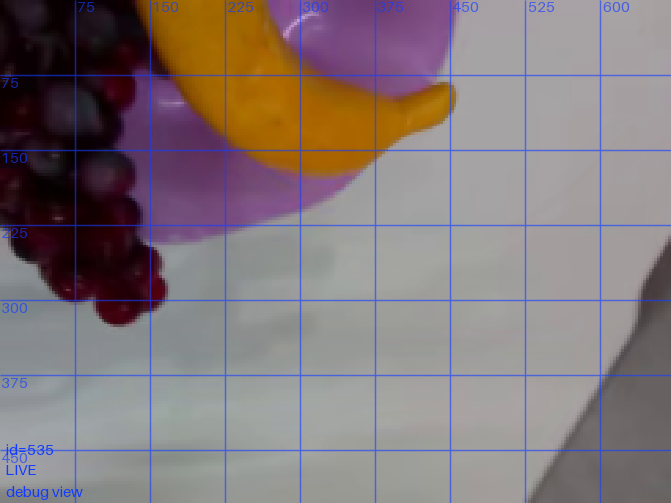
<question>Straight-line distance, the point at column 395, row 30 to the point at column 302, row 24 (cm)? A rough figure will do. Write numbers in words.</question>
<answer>Five centimetres</answer>
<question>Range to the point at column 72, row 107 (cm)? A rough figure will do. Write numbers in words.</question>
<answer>Twenty-one centimetres</answer>
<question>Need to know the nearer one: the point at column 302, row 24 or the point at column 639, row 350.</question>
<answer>The point at column 302, row 24</answer>
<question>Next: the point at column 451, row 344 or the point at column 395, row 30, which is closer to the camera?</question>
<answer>The point at column 395, row 30</answer>
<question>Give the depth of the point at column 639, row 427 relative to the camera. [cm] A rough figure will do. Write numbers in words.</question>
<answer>Sixty-one centimetres</answer>
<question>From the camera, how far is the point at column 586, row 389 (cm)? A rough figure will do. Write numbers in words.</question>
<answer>Sixty-four centimetres</answer>
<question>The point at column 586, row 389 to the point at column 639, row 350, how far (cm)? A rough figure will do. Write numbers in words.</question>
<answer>Six centimetres</answer>
